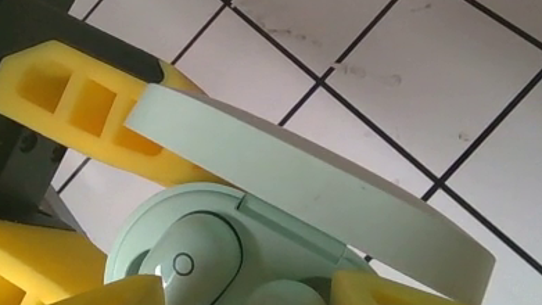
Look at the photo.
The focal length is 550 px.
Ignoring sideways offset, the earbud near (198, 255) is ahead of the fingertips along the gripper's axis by 0.007 m.
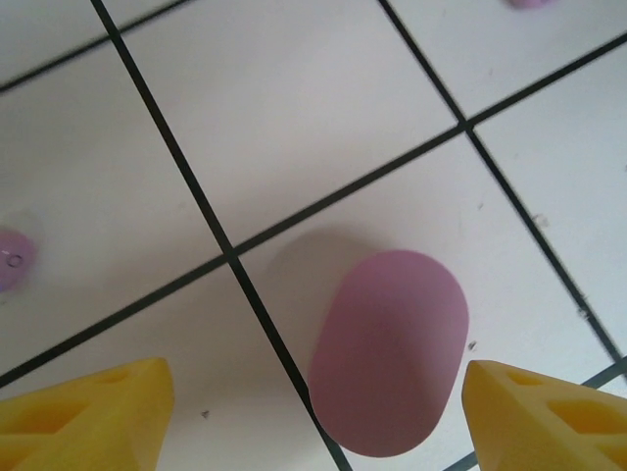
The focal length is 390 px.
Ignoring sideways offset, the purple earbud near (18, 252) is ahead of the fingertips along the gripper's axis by 0.052 m.
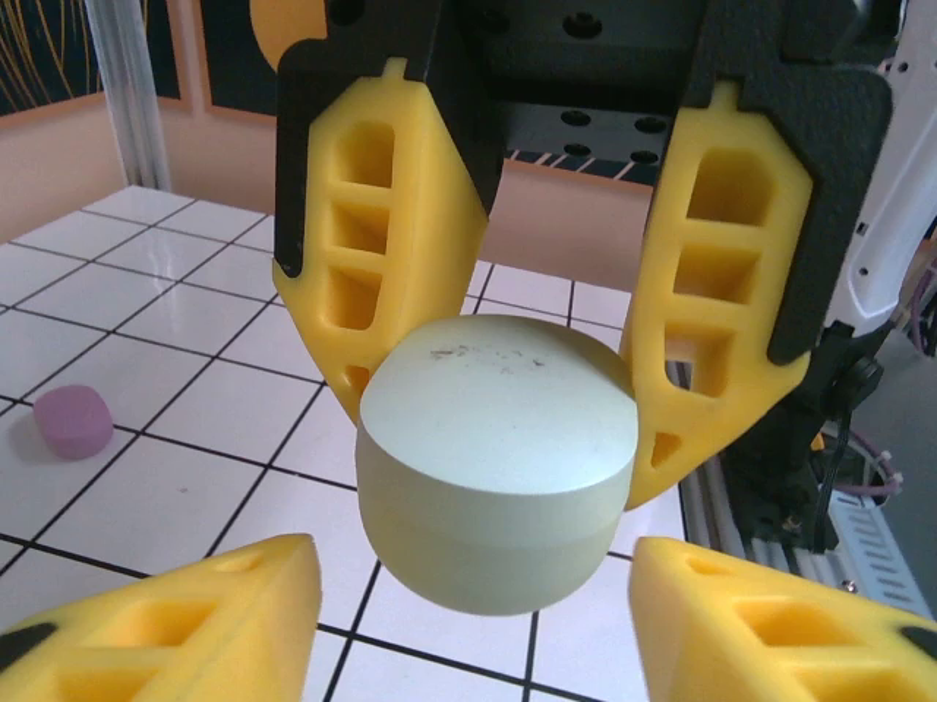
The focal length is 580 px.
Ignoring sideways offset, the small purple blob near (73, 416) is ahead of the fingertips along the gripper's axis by 0.264 m.
